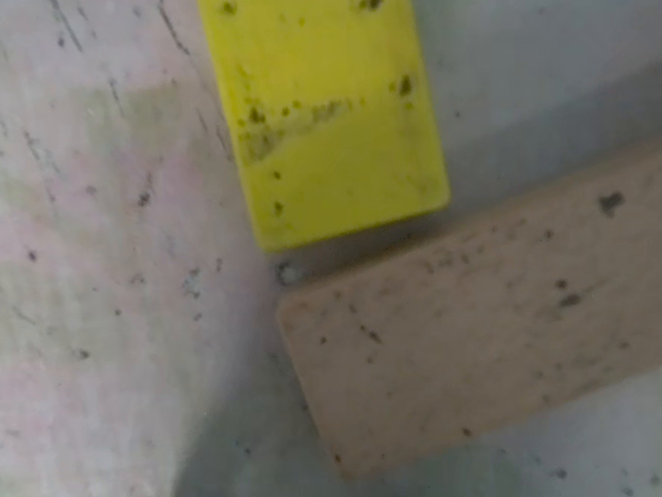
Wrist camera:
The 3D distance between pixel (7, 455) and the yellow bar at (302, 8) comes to 9.4 cm.
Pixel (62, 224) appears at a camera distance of 8.8 cm.
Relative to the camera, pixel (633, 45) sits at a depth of 8.7 cm.
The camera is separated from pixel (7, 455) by 9.3 cm.
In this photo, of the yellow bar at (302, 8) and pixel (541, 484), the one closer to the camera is the yellow bar at (302, 8).
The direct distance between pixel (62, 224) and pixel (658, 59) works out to 10.5 cm.
